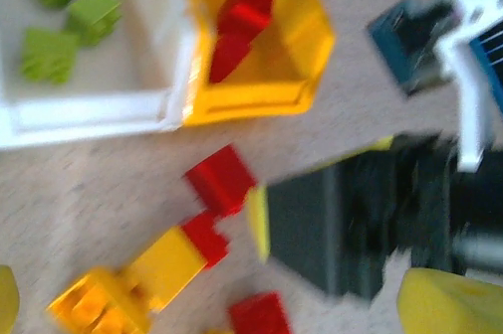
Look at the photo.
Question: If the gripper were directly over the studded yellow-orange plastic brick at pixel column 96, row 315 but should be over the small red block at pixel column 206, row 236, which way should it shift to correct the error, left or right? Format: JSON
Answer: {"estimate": "right"}

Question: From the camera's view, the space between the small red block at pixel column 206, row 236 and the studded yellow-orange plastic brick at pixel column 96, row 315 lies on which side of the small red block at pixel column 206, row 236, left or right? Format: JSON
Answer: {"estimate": "left"}

